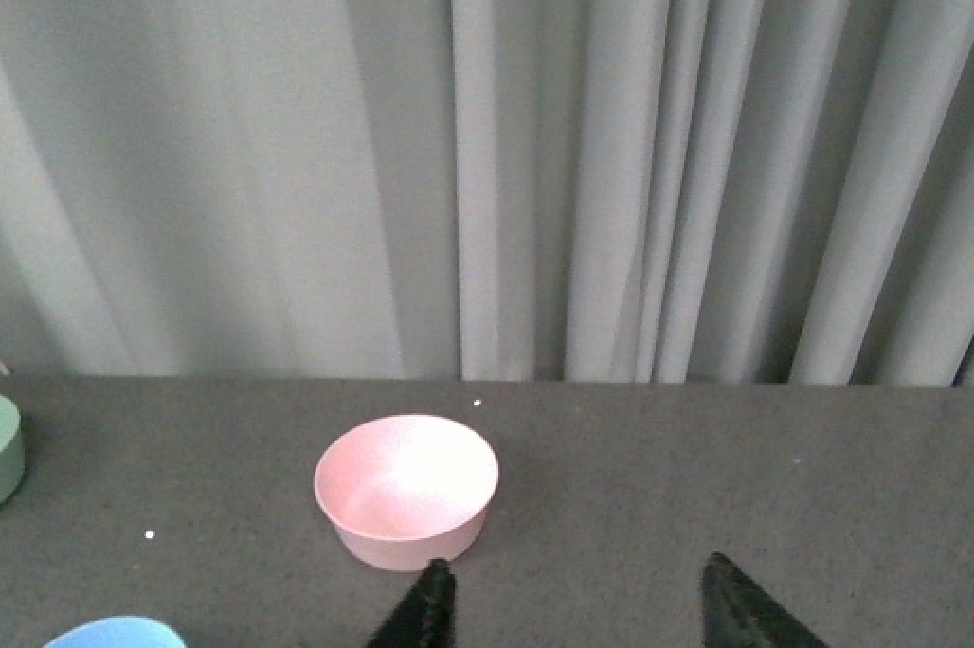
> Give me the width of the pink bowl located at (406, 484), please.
Roughly 11.4 cm.
